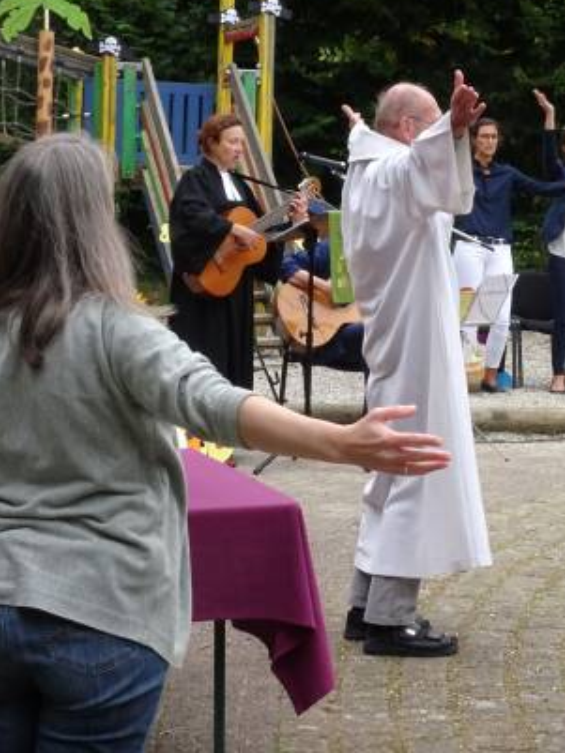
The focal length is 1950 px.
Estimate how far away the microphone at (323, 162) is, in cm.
975.8
